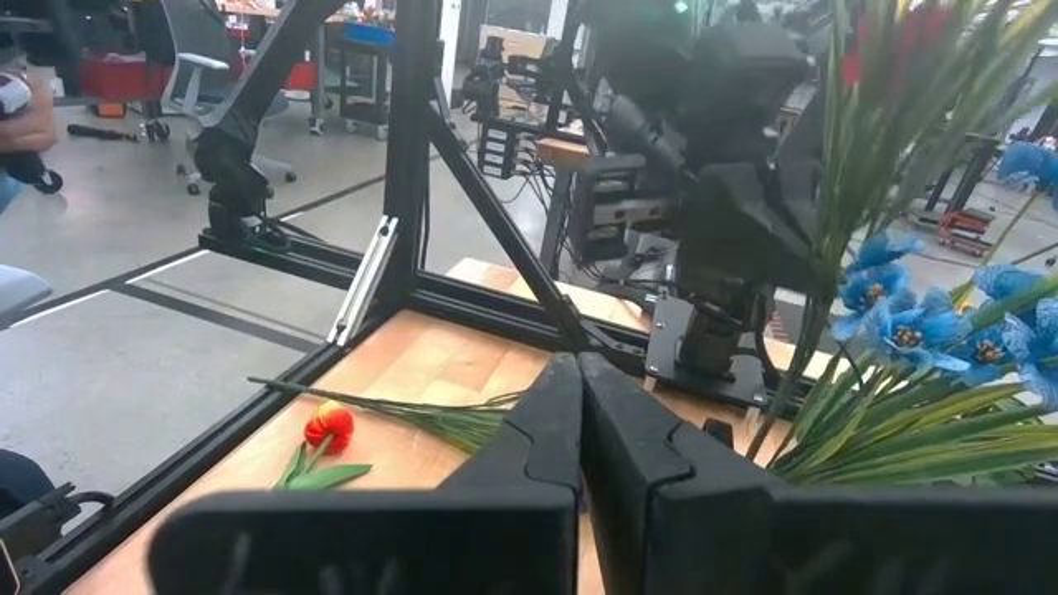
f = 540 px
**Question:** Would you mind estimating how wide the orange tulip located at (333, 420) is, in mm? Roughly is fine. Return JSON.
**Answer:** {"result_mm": 34}

